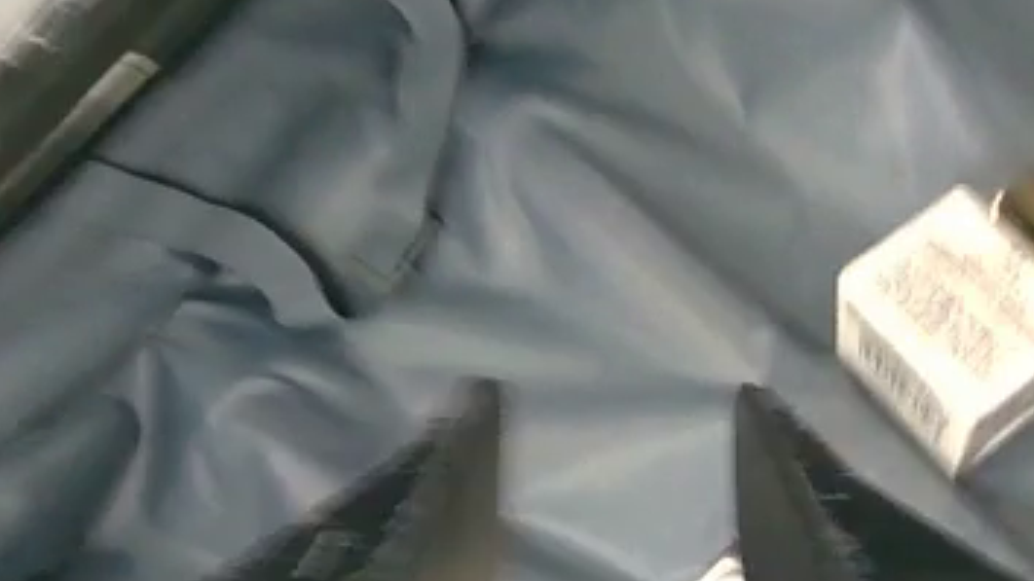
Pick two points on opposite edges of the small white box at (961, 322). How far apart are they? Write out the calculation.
Real span ≈ 6.2 cm
Opposite edges: (881, 399), (1033, 254)
Apparent span = √((1033 − 881)² + (399 − 254)²) = 210 px
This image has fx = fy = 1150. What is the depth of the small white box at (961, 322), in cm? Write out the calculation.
Distance from the camera = focal length × real span / apparent span = 1150 × 6.2 / 210 = 34.0 cm
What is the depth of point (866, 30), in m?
0.380
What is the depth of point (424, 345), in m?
0.418
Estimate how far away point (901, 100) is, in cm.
38.1
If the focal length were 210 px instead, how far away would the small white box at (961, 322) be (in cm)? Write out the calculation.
Distance from the camera = focal length × real span / apparent span = 210 × 6.2 / 210 = 6.2 cm
